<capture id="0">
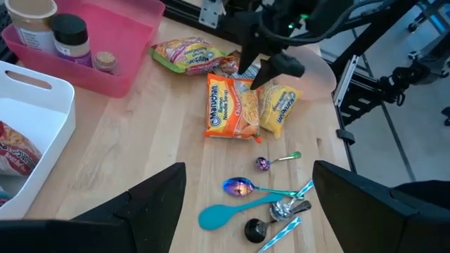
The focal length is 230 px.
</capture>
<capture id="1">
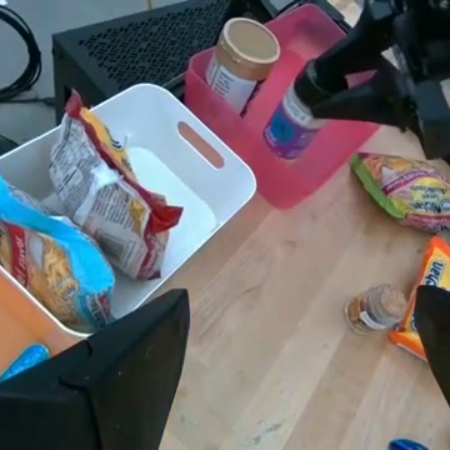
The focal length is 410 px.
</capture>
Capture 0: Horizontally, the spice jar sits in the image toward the left.
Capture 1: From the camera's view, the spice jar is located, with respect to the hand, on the right.
